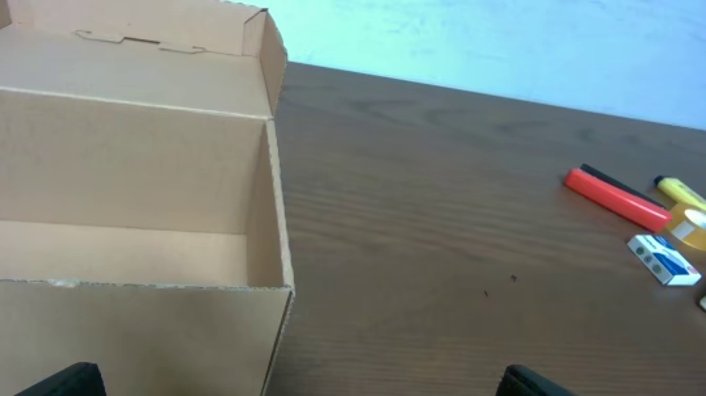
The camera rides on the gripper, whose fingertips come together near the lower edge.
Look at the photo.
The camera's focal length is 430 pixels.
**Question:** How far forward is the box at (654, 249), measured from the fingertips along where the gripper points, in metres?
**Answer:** 0.276 m

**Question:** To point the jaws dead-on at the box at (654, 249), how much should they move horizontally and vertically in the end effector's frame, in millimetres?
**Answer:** Right: 332 mm; down: 111 mm

